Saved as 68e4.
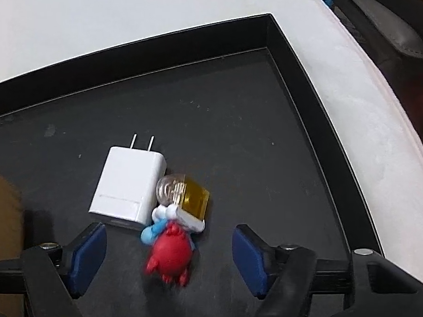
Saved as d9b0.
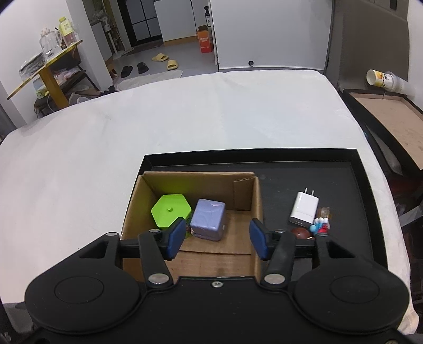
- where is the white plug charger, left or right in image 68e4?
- left
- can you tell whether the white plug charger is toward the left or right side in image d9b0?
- right
